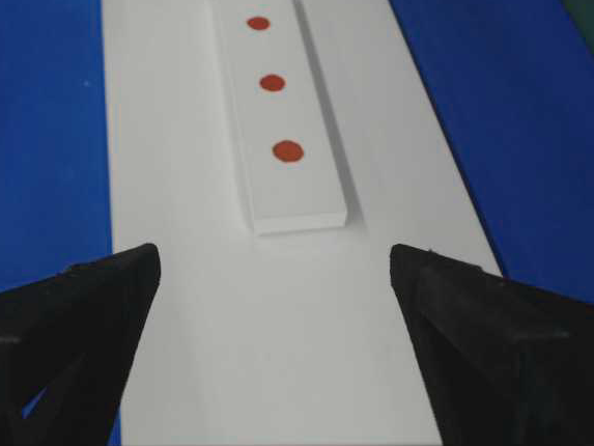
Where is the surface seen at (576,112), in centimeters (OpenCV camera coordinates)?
(19.4, -7.7, 47.2)

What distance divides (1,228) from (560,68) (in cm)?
40.0

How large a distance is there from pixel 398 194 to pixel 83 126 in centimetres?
21.3

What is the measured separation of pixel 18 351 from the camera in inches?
3.44

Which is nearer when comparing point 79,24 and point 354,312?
point 354,312

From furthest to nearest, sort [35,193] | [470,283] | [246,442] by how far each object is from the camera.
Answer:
[35,193] > [246,442] > [470,283]

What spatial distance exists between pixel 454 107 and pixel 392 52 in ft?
0.219

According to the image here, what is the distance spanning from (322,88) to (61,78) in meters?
0.185

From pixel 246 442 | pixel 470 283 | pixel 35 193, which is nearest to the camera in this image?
pixel 470 283

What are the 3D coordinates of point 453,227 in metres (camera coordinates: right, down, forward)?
(0.094, 0.003, 0.406)

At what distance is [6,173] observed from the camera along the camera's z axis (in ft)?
1.381

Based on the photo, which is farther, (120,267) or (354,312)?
(354,312)

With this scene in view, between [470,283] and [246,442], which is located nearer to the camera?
[470,283]

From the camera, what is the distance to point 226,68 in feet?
1.513

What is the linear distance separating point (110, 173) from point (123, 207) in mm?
30

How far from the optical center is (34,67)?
0.478m

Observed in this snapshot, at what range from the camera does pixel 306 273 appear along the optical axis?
38.4cm

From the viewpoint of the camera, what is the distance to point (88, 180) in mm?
421

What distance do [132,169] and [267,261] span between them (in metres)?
0.112

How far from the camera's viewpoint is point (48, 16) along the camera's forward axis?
0.512m

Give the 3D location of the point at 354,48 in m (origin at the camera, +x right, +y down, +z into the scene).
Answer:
(0.042, -0.130, 0.503)

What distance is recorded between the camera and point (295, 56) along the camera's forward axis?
0.464 metres

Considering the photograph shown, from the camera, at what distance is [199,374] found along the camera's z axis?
0.346m
